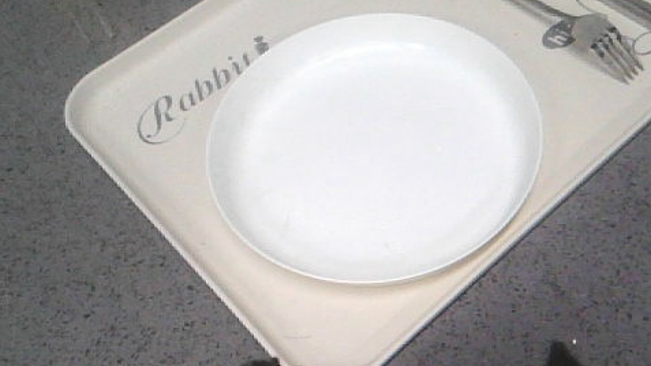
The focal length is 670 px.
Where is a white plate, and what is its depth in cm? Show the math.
Pixel: (371, 142)
Endpoints: (208, 149), (541, 149)
Apparent size = 541 - 208 = 333 px
Real size ≈ 18.3 cm
Distance = focal length × real size / apparent size = 670 × 18.3 / 333 = 36.8 cm
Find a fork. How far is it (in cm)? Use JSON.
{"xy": [599, 41], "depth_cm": 41.2}
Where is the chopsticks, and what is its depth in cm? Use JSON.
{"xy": [618, 0], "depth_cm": 43.0}
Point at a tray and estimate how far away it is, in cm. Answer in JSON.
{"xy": [330, 354], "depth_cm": 32.8}
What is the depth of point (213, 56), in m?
0.43
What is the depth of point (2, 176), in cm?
39.9
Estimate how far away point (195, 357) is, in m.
0.33
